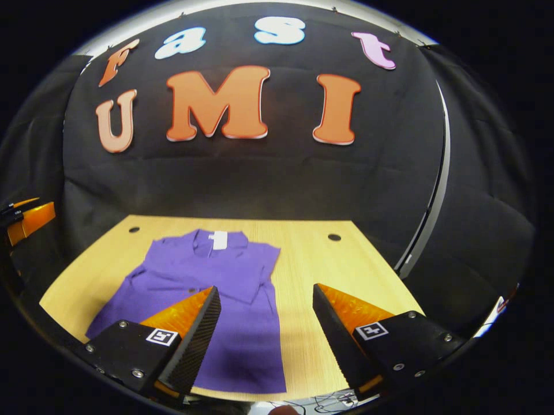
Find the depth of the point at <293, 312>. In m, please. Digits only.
0.359
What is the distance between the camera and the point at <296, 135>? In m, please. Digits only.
0.580
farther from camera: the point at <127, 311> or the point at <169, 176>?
point at <169, 176>
